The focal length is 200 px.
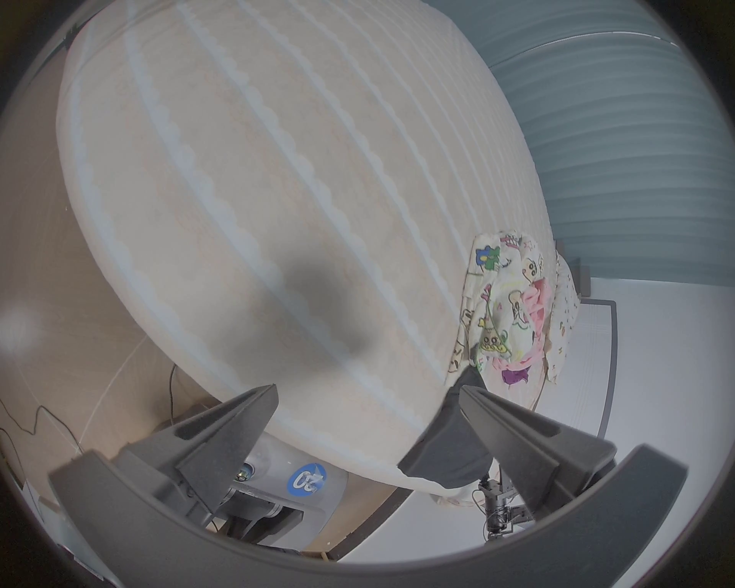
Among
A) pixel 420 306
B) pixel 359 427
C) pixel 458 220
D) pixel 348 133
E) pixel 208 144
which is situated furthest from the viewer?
pixel 458 220

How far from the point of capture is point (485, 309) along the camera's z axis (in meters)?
0.263

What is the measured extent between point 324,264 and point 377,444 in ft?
0.712

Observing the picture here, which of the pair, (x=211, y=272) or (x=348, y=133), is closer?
(x=211, y=272)

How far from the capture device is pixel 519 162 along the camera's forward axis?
528mm

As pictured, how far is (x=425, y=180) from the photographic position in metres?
0.229

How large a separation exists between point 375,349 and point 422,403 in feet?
0.414

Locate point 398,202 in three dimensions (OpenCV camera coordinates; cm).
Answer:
(3.6, -10.1, 20.6)

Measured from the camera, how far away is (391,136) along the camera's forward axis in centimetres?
19.6

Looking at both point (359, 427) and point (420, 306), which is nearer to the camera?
point (359, 427)

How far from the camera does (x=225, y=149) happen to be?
0.110m

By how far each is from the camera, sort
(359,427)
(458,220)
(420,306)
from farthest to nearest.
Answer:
(458,220)
(420,306)
(359,427)

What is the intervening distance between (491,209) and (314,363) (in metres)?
0.417

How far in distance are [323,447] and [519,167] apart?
90.2 cm

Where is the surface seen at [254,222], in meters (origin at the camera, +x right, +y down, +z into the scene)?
(-0.082, -0.053, 0.130)

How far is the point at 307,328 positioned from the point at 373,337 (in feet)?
0.223

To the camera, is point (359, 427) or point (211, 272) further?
point (359, 427)

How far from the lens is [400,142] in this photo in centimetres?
20.4

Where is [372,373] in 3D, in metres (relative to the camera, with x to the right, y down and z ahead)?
(0.007, 0.081, 0.195)

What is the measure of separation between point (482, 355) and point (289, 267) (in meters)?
0.312

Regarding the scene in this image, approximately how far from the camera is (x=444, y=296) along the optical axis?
25.7 centimetres

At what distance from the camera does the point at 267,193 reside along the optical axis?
0.133m

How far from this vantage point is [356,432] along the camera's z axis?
18.8 cm
